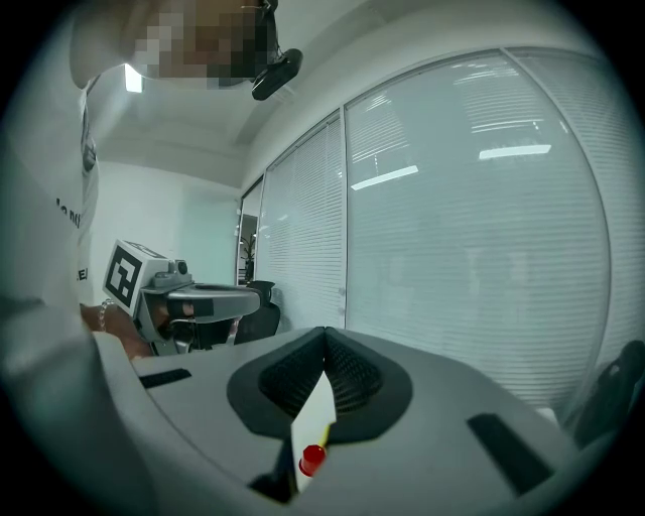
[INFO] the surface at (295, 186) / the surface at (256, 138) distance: 76 inches
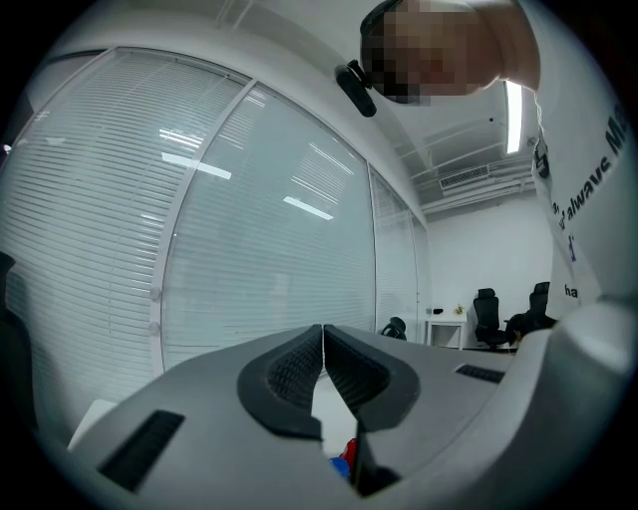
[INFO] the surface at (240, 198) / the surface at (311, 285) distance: 17 inches
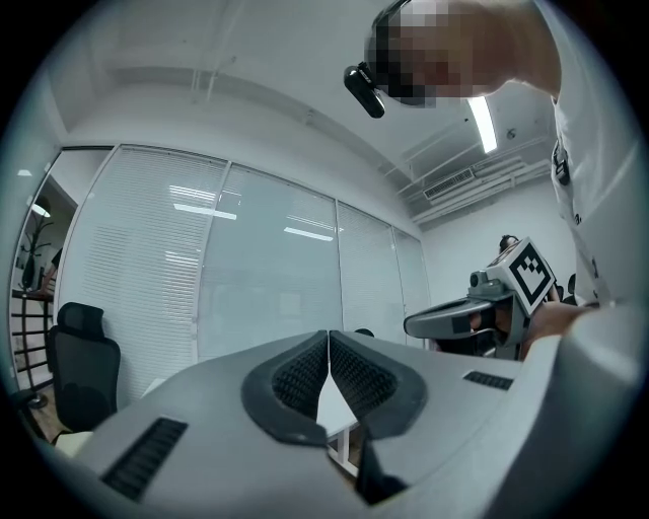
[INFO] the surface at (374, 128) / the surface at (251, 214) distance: 79 inches
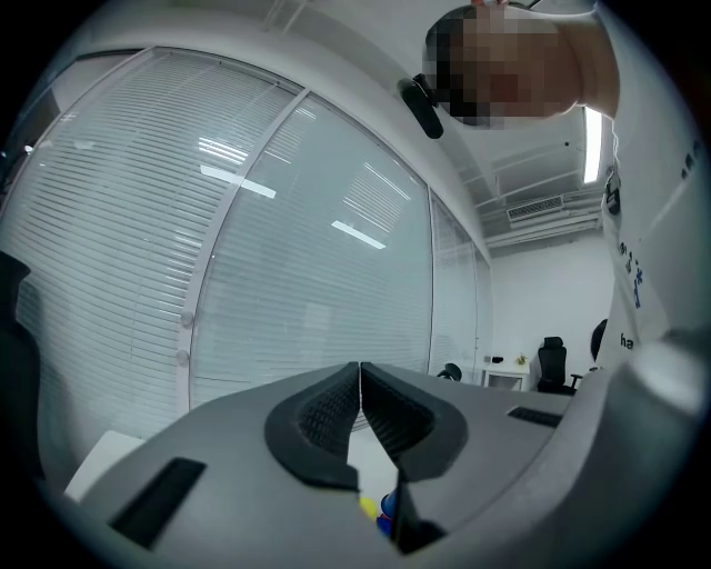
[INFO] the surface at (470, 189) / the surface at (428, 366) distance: 110 inches
